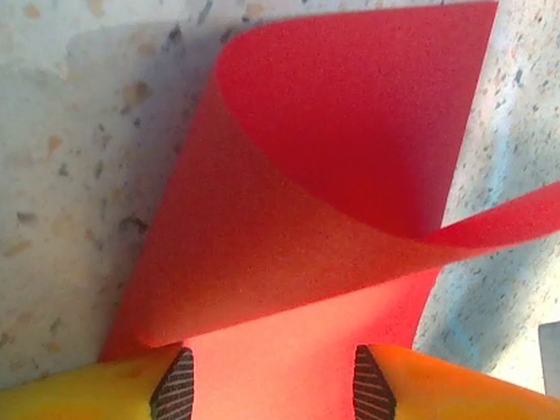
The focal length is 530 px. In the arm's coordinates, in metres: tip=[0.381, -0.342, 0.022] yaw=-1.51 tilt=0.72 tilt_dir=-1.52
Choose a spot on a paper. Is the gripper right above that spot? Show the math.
Paper: at (345, 135)
Spot straight below the gripper: (233, 333)
Offset right in the image ≈ 0.027 m
Offset up in the image ≈ 0.034 m
Image right, in the arm's axes = (cos(yaw), sin(yaw)) = (cos(-1.51), sin(-1.51)) = (0.061, -0.998)
Image up, in the arm's axes = (-sin(yaw), cos(yaw)) = (0.998, 0.061)
Move = offset right × image right + offset up × image up = 0.027 × (0.061, -0.998) + 0.034 × (0.998, 0.061) = (0.036, -0.025) m
New position = tip + move = (0.381, -0.342) + (0.036, -0.025) = (0.417, -0.367) m
Length of the move = √(0.036² + (-0.025)²) = 0.044 m
Lined up (within 0.02 m)? 0.044 ≥ 0.02, so no
